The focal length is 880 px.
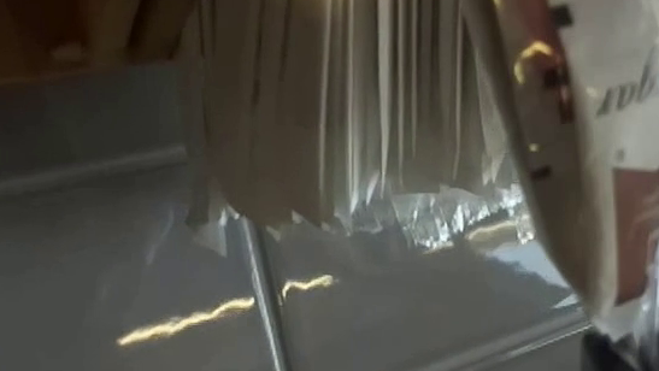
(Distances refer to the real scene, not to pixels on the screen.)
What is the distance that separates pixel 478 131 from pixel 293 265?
0.104 meters

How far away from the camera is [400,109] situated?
0.211 m

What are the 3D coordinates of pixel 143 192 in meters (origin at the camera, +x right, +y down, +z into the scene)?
(-0.055, 0.003, 0.284)

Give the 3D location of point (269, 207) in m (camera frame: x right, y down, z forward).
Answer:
(-0.015, 0.006, 0.228)

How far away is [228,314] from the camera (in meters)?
0.298

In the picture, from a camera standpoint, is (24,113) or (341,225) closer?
(341,225)

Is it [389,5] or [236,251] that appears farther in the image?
[236,251]

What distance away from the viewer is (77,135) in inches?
10.75

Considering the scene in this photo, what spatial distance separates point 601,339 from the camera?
15.1 cm

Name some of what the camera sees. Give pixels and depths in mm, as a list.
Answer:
- sachet [609, 16]: 125 mm

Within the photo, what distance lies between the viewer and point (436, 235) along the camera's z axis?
0.291m

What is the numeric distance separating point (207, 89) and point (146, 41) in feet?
0.067

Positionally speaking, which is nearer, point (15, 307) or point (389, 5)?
point (389, 5)

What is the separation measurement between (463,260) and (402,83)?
143 mm

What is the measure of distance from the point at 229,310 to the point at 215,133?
0.086 m

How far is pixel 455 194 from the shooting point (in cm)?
27.4

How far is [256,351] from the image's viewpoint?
30.3 centimetres

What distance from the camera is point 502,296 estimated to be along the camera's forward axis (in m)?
0.346
